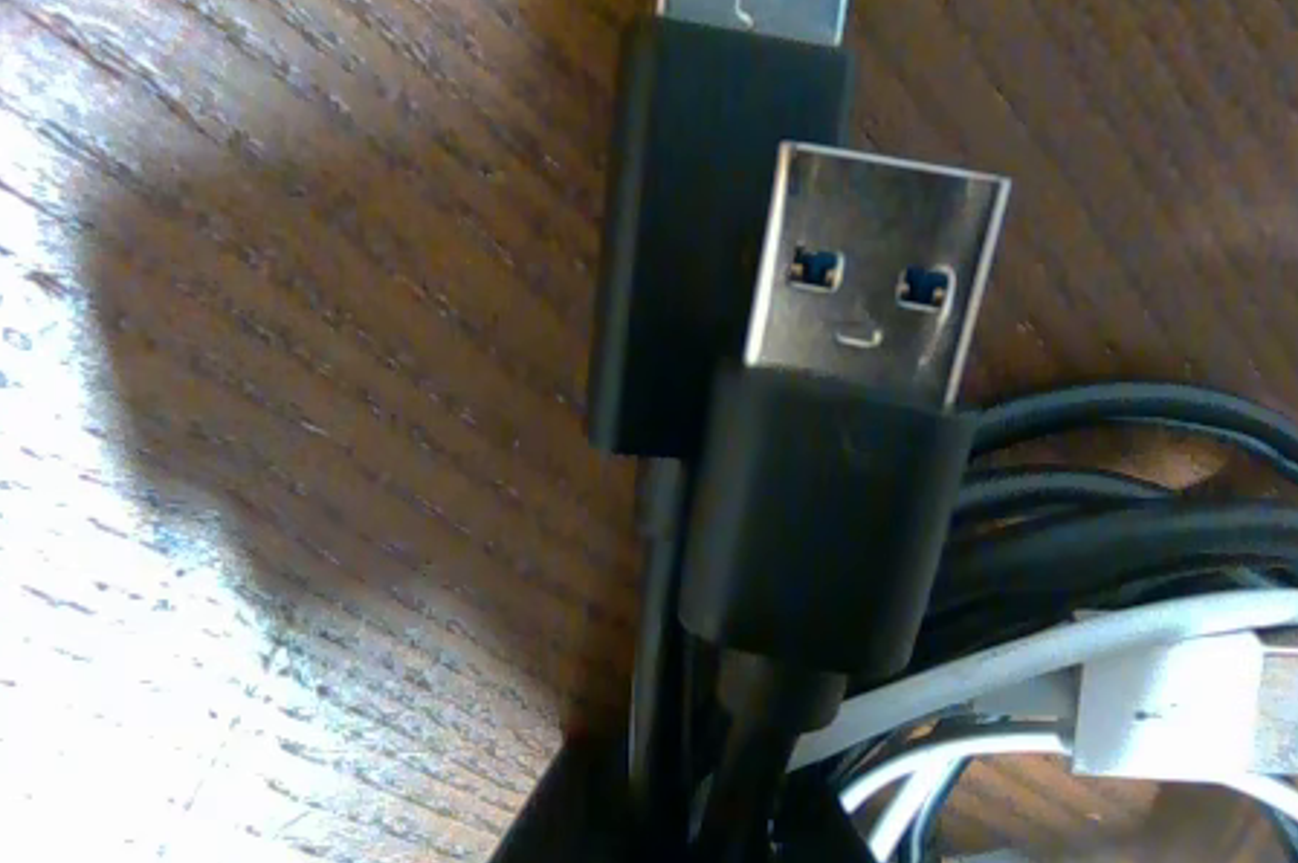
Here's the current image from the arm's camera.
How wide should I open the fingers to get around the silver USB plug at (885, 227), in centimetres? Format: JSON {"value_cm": 1.3}
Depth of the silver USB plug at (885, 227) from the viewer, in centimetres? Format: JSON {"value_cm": 5.3}
